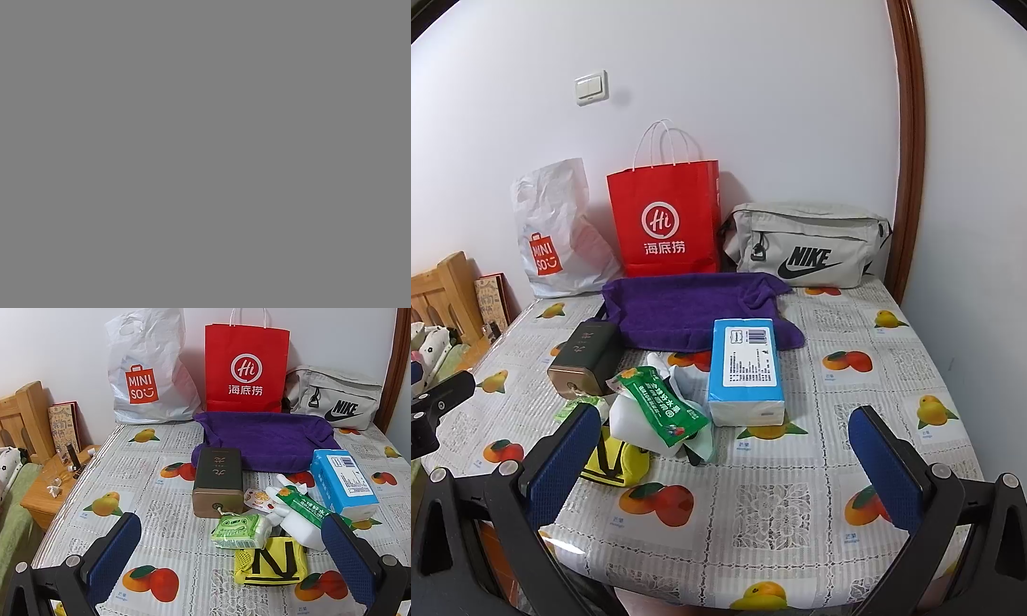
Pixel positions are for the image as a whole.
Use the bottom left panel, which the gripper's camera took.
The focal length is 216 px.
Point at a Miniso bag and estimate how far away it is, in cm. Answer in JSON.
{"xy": [147, 374], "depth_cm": 47.4}
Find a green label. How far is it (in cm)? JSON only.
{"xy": [304, 513], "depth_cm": 29.7}
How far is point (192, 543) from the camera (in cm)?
30.8
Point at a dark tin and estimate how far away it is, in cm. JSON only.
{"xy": [218, 481], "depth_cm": 34.0}
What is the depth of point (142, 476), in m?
0.421
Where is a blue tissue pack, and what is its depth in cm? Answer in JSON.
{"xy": [342, 481], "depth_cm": 35.6}
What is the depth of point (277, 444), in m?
0.534
